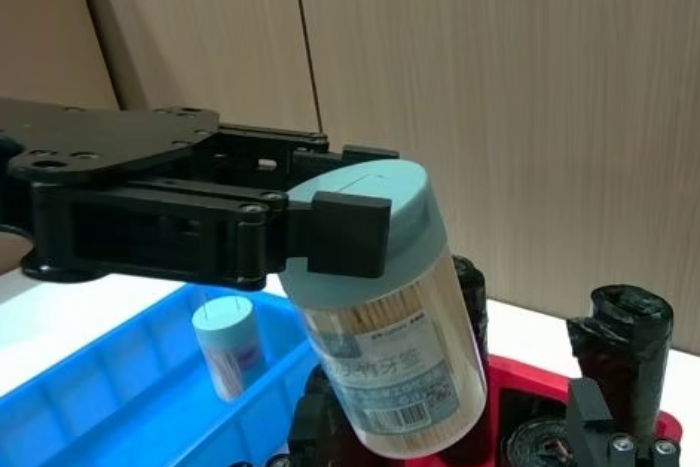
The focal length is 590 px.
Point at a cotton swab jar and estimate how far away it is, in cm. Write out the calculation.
Position in the image: (396, 363)
Opposite edges: (311, 330), (459, 291)
Size in pixels = √((459 - 311)² + (330 - 291)²) = 153 px
Real size ≈ 4.4 cm
Depth = focal length × real size / size in pixels = 590 × 4.4 / 153 = 17.0 cm
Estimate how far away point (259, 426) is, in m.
0.435
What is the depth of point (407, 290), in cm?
15.7
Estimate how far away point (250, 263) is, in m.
0.126
